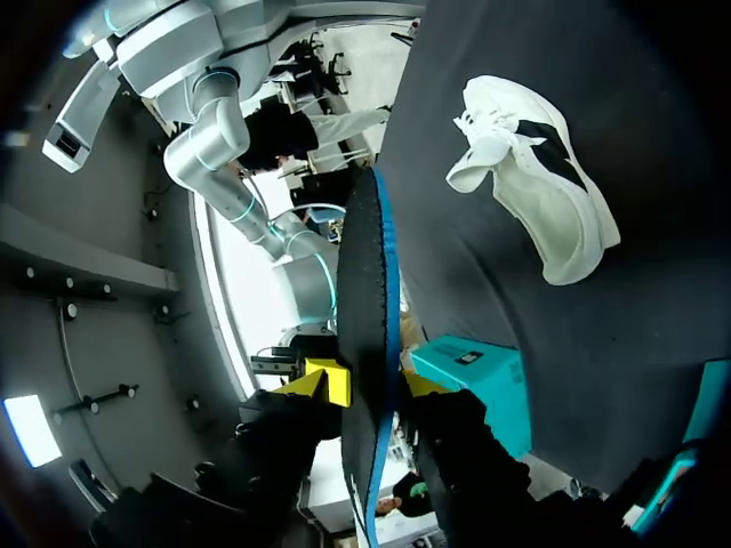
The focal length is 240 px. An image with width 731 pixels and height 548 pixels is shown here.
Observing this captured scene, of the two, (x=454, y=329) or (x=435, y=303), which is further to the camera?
(x=435, y=303)

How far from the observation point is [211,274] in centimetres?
276.9

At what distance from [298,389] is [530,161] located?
0.262 metres

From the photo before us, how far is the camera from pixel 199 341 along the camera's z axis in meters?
2.601

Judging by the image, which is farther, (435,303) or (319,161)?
(319,161)

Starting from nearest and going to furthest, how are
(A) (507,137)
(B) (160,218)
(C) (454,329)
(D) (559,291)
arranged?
(A) (507,137) → (D) (559,291) → (C) (454,329) → (B) (160,218)

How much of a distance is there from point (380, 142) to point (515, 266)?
2.501 metres

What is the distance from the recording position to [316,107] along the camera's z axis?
3497mm

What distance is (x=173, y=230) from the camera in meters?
2.672

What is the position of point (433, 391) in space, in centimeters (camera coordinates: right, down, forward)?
(2.7, 4.3, 8.4)

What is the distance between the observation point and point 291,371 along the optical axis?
20.1 centimetres

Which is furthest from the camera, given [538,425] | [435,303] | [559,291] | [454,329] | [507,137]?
[435,303]

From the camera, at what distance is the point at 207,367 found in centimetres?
257.7

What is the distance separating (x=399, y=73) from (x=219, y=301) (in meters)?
3.228

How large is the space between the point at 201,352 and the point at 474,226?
133.05 inches

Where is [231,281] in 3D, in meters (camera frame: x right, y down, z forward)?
(-1.915, 0.024, 3.124)

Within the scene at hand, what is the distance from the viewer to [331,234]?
303.4cm

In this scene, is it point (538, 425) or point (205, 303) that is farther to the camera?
point (205, 303)

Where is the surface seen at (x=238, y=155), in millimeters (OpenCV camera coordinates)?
(-256, -253, 397)

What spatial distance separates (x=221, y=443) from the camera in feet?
7.531

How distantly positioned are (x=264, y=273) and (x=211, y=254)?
32.59 inches

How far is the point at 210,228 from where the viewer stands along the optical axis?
3.108 m

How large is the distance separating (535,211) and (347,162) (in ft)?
10.969
